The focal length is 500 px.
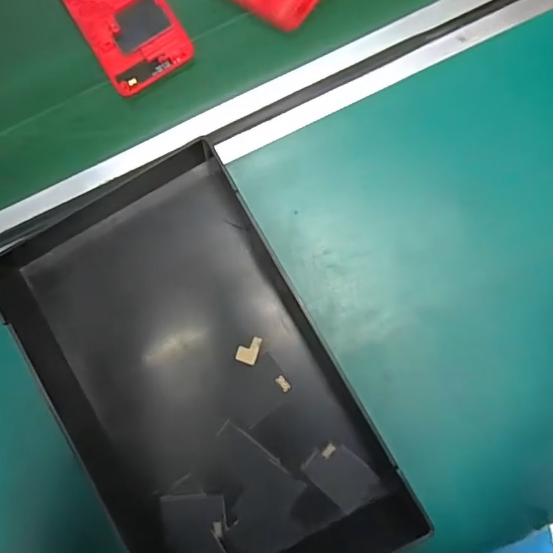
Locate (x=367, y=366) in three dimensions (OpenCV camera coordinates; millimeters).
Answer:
(58, 58, 355)

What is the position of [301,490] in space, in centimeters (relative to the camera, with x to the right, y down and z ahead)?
(1.3, 13.5, 34.0)

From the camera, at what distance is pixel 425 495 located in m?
0.35

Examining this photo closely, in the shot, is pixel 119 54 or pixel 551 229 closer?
pixel 119 54

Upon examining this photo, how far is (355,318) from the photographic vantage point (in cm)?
35.5

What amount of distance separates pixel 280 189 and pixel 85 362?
179 millimetres

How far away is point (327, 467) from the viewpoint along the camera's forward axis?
342mm

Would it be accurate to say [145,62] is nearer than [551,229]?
Yes

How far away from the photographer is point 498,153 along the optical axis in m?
0.37

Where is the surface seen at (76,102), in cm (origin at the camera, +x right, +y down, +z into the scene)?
(-14.1, -12.3, 33.0)

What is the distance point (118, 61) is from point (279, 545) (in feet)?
1.12

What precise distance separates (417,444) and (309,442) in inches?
2.77

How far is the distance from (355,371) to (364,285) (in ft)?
0.19

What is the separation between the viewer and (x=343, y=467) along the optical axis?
0.34 metres

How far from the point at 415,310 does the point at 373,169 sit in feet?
0.33

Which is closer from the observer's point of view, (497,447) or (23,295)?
(23,295)

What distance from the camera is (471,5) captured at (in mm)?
351

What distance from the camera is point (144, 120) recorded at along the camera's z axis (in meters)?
0.37

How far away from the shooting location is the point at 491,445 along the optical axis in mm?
362

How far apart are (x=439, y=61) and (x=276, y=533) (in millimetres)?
333

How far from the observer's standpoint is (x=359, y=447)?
1.138 feet
